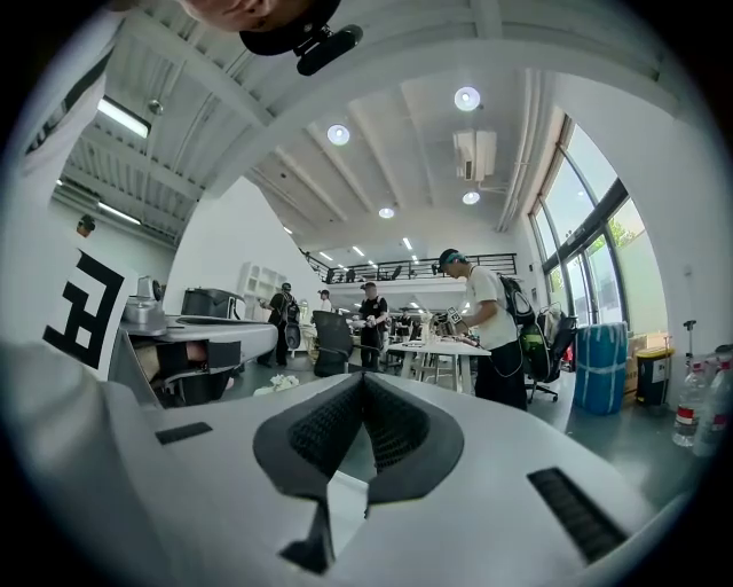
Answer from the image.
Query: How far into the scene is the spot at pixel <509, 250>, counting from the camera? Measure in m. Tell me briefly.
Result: Measured from the camera, the spot at pixel <509, 250> is 4.669 m away.
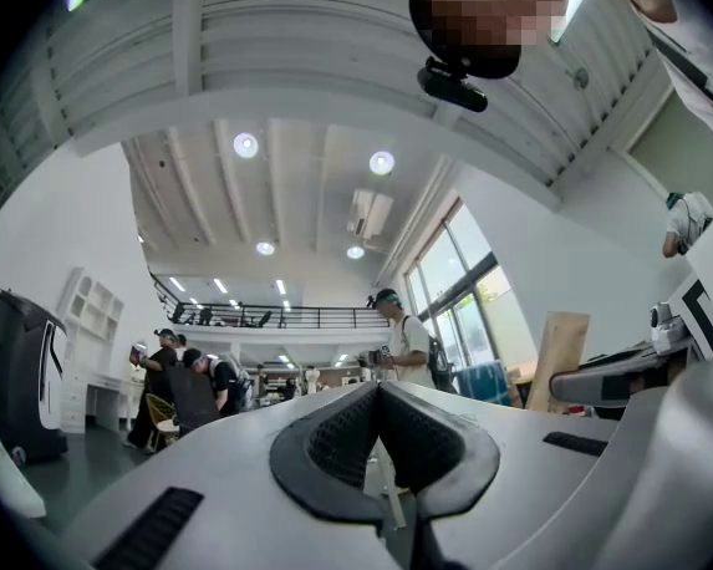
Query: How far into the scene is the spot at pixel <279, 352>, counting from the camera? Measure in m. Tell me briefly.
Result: Measured from the camera, the spot at pixel <279, 352> is 5.945 m away.
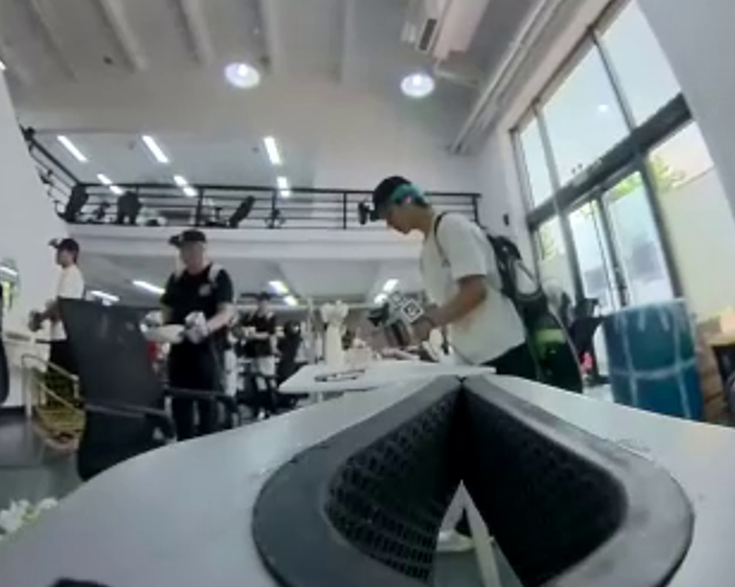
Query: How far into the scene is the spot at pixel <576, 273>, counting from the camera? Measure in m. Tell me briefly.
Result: Measured from the camera, the spot at pixel <576, 273> is 4.216 m away.
